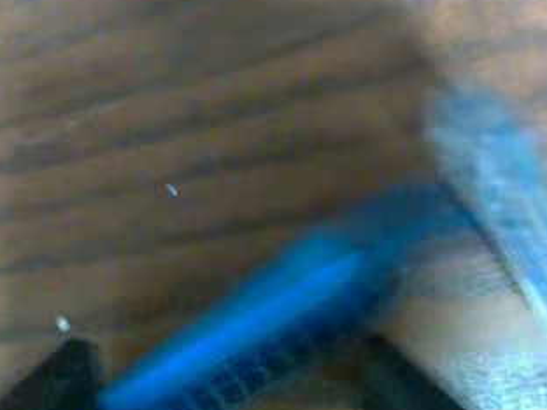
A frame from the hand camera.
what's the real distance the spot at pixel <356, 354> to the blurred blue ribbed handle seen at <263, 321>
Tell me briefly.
Straight line: 2.4 cm.
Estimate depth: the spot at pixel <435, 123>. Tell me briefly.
About 9.9 cm from the camera.
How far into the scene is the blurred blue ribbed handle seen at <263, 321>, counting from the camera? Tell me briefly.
Around 8.7 cm.
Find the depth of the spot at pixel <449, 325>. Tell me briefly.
Looks like 10.1 cm.
